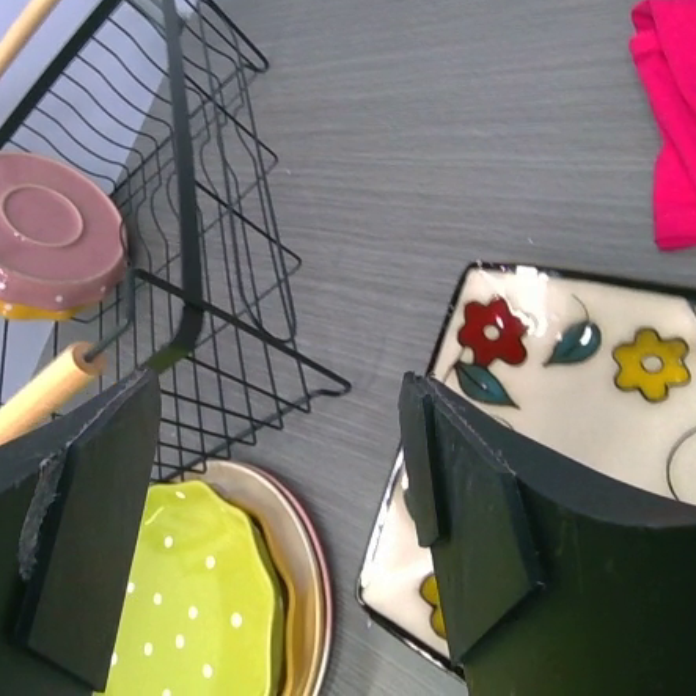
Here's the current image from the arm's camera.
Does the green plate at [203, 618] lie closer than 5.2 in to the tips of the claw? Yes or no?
no

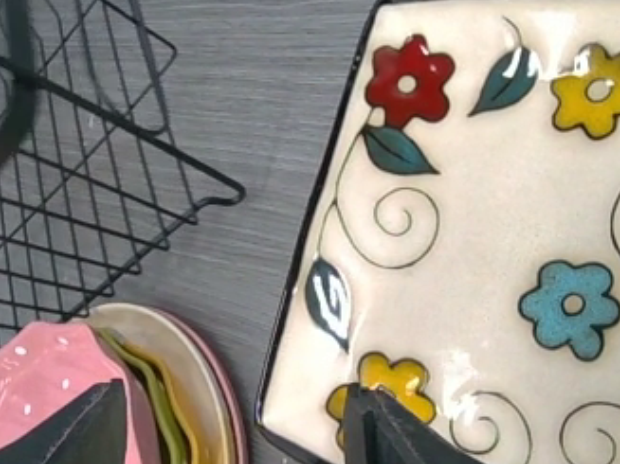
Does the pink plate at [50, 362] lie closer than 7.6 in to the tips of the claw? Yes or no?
no

